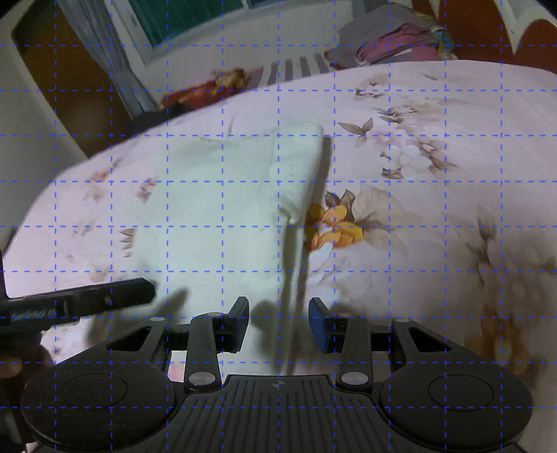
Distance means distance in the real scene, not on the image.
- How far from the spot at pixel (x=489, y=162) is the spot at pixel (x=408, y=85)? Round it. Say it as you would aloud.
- twenty-two centimetres
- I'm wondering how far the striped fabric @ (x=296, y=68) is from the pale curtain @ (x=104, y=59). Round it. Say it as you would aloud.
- one hundred thirty-seven centimetres
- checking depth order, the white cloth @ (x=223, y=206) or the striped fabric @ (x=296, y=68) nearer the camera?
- the white cloth
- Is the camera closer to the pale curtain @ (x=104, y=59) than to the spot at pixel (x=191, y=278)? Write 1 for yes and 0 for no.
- 0
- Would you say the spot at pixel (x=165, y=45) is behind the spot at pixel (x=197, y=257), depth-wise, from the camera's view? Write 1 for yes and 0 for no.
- 1
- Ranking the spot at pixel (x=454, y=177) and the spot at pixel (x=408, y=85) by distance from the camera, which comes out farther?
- the spot at pixel (x=408, y=85)
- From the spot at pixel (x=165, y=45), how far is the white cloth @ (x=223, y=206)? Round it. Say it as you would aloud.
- one hundred ninety-three centimetres
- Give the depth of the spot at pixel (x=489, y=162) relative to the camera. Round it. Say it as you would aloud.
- twenty centimetres
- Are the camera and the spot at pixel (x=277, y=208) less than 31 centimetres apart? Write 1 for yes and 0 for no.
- 1
